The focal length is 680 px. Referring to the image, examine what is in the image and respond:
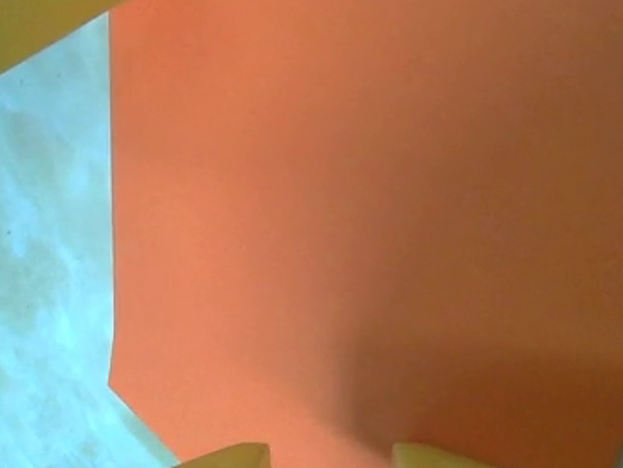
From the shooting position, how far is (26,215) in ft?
0.523

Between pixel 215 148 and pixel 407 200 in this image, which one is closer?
pixel 407 200

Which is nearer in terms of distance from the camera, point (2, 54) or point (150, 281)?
point (2, 54)

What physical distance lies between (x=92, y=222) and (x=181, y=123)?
0.138ft

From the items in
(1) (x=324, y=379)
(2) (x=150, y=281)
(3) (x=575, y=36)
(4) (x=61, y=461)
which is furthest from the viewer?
(4) (x=61, y=461)

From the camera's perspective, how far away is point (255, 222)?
0.101 meters

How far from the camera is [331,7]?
0.079 metres

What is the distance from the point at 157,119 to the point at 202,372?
0.046 metres

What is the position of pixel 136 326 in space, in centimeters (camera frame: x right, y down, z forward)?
(-3.5, 1.8, 13.6)

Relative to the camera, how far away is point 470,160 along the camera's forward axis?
7.3 cm

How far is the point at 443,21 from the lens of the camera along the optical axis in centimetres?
7.0

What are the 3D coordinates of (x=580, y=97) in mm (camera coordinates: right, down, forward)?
(25, -13, 62)

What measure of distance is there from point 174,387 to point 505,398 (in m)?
0.074

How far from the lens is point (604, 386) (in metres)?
0.069

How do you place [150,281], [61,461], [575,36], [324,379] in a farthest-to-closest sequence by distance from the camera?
[61,461], [150,281], [324,379], [575,36]

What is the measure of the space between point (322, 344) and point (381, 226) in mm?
23

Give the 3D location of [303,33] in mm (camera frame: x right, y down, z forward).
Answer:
(-1, -25, 83)

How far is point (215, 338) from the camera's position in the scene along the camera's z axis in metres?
0.118

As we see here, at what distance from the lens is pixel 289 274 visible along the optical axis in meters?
0.099

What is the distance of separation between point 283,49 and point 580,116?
1.56 inches

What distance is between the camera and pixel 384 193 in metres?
0.082

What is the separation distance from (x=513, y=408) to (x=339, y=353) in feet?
0.088
